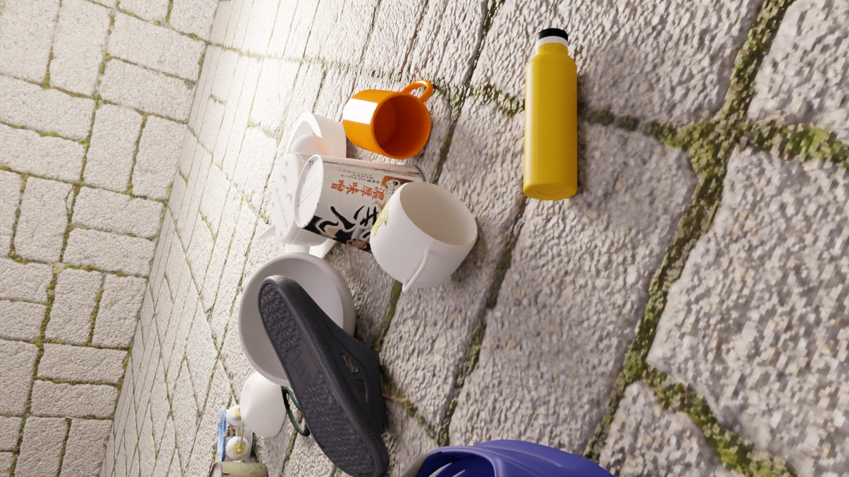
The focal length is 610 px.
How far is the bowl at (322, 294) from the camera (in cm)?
82.4
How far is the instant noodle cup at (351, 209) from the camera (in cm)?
72.1
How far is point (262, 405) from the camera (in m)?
0.960
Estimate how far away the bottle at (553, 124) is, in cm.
51.1
